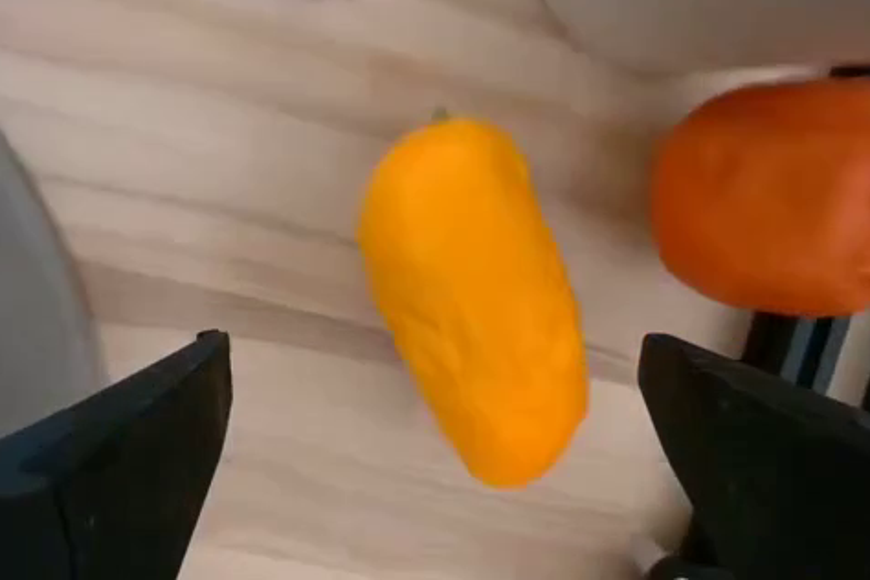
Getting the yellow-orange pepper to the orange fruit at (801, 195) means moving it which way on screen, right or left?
Right

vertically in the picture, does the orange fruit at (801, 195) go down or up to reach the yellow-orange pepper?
Down

